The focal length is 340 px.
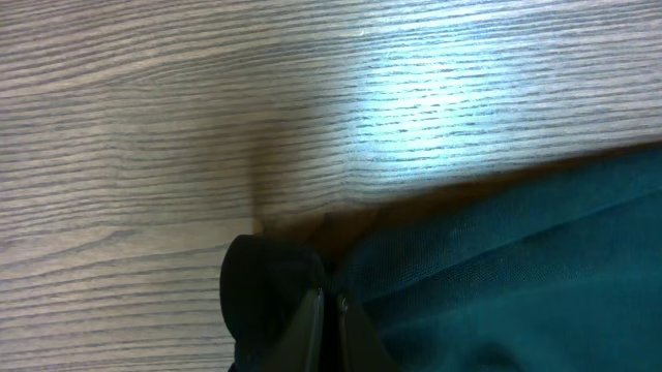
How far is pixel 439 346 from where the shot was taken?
190 mm

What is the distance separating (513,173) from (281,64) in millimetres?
136

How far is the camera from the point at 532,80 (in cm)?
17.1

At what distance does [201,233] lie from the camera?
19.1 cm

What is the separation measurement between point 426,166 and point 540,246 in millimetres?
75

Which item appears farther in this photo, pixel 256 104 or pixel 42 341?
pixel 42 341

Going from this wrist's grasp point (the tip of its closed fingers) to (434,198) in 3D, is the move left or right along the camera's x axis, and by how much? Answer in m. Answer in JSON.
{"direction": "right", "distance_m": 0.057}

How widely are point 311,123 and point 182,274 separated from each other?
0.379 ft

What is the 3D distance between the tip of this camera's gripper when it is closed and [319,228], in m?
0.09

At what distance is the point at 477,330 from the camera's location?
7.40 inches

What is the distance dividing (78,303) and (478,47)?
0.885 ft

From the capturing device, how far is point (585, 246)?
17.8 centimetres

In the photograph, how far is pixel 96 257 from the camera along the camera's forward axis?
0.640ft

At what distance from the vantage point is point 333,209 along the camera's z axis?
18.6 centimetres

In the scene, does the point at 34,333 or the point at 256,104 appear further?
the point at 34,333

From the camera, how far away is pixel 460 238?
0.581ft

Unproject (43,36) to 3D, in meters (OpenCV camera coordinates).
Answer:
(-0.151, -0.079, 0.174)

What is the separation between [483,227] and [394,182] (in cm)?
5.2

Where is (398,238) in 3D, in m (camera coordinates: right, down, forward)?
(0.036, 0.028, 0.181)

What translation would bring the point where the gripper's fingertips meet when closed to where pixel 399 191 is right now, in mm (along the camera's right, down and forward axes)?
(38, -31, 88)

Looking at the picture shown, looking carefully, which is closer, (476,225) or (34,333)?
(476,225)

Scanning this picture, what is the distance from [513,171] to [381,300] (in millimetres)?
100

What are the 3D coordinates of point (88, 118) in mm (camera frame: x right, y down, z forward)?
(-132, -37, 181)

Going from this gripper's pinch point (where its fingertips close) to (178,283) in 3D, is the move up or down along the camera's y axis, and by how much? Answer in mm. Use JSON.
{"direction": "down", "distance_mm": 23}

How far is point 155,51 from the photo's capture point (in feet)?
0.57
